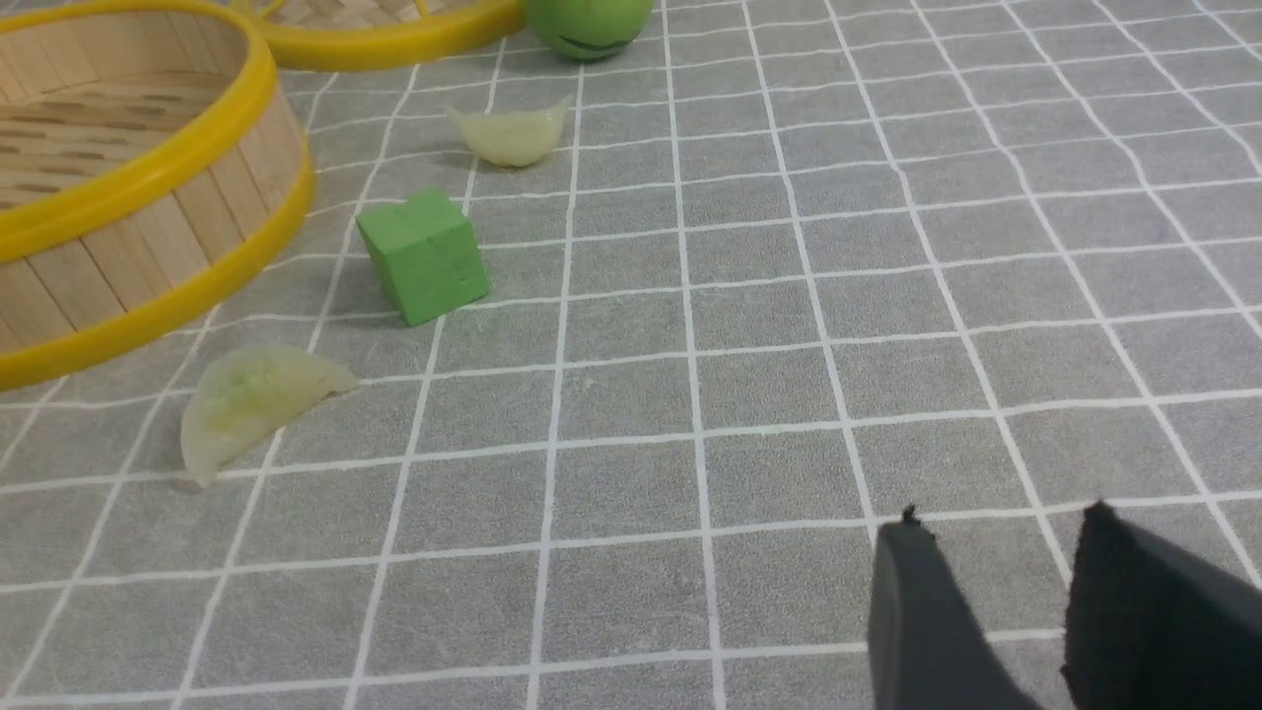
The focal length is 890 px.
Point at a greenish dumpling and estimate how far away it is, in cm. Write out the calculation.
Pixel: (246, 398)
Opposite edges: (224, 355), (274, 431)
Size in pixels = sqrt((274 - 224)**2 + (431 - 355)**2) = 91 px
Physical size ~ 3.1 cm
Depth = focal length * physical size / size in pixels = 890 * 3.1 / 91 = 30.3 cm
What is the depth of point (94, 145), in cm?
42.3
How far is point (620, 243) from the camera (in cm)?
38.8
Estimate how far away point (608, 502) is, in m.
0.283
